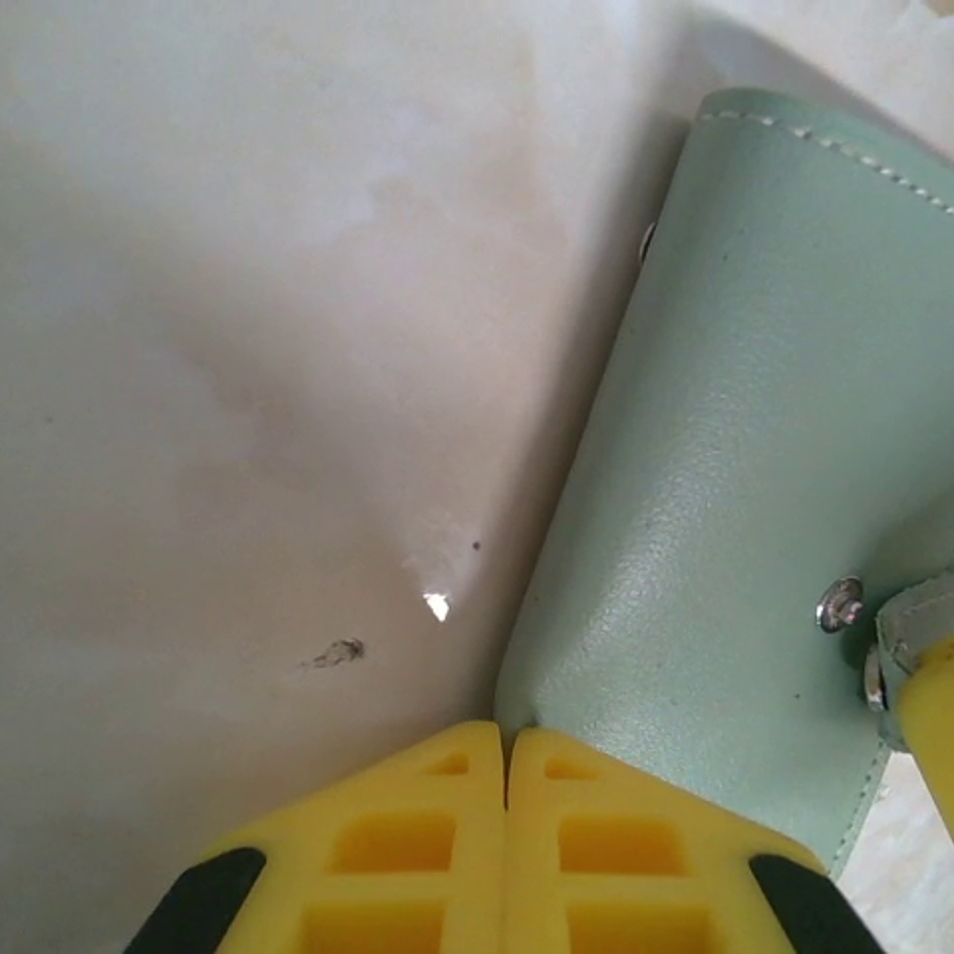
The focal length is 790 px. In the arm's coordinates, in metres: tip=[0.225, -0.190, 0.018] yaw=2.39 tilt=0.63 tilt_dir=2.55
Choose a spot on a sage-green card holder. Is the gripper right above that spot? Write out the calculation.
Sage-green card holder: pixel (772, 458)
Where the gripper would land: (475, 738)
Error right in the picture ≈ 0.030 m
Error up in the picture ≈ 0.037 m
Picture right, in the arm's axes = (cos(yaw), sin(yaw)) = (cos(2.39), sin(2.39)) = (-0.731, 0.683)
Picture up, in the arm's axes = (-sin(yaw), cos(yaw)) = (-0.683, -0.731)
Move = error right · picture right + error up · picture up = 0.030 · (-0.731, 0.683) + 0.037 · (-0.683, -0.731) = (-0.047, -0.007) m
New position = tip + move = (0.225, -0.190) + (-0.047, -0.007) = (0.178, -0.197) m
Length of the move = √((-0.047)² + (-0.007)²) = 0.048 m
Lined up (within 0.02 m)? 0.048 ≥ 0.02, so no
